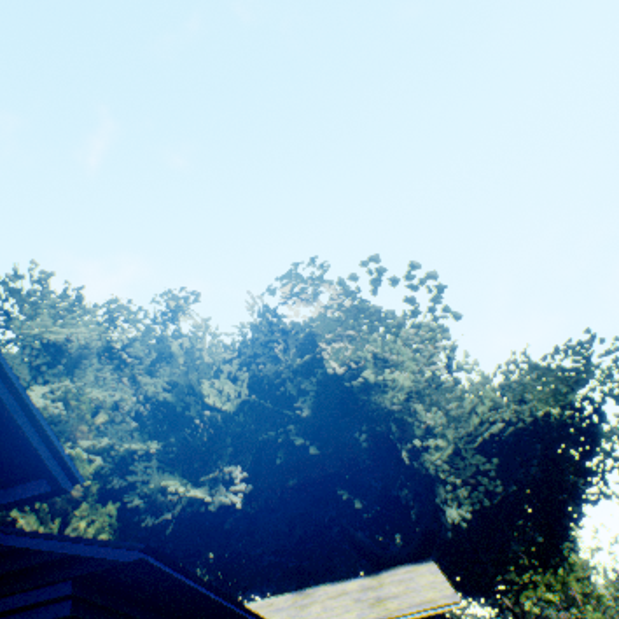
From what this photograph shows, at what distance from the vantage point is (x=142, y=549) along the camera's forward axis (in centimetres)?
683

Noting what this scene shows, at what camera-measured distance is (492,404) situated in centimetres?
2658

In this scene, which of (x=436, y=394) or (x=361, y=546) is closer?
(x=436, y=394)

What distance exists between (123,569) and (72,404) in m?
17.9

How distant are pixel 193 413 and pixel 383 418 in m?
8.52

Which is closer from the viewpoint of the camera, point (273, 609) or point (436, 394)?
point (273, 609)

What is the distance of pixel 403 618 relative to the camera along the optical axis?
1490cm

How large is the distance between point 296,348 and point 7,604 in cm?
1877

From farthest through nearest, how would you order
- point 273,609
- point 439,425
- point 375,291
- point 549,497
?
point 375,291 > point 549,497 > point 439,425 > point 273,609

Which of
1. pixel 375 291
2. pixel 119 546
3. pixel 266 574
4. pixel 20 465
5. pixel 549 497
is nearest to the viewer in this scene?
pixel 20 465

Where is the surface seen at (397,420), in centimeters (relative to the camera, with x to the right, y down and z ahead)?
(325, 423, 2171)

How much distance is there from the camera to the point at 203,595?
8.87m

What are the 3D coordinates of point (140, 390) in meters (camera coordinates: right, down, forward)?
(-9.88, 4.77, 31.86)

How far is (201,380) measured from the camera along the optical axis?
23088 millimetres

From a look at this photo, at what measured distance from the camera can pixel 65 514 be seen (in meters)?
22.2

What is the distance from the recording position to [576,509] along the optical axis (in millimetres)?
24978

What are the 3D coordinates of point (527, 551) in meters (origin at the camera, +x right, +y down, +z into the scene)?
(9.73, 11.00, 26.64)

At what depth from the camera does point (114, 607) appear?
827 cm

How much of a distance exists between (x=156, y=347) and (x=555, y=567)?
20496 millimetres

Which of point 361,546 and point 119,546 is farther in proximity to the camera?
point 361,546

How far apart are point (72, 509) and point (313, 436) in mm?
10284

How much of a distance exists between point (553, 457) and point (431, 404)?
6326mm

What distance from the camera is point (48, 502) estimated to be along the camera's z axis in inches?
876
